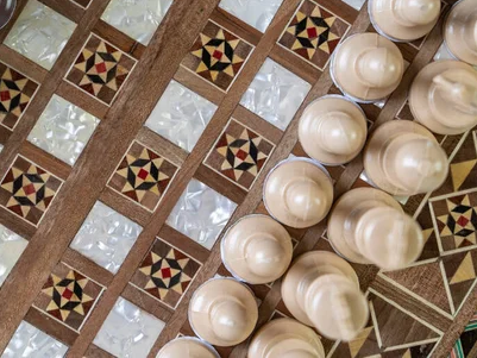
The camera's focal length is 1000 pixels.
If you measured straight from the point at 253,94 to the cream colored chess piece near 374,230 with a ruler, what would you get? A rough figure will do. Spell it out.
eight centimetres
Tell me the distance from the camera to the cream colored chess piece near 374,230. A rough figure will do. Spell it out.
thirty-seven centimetres
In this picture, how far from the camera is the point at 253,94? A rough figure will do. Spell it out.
forty-one centimetres
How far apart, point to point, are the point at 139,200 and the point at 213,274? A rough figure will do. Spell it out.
four centimetres
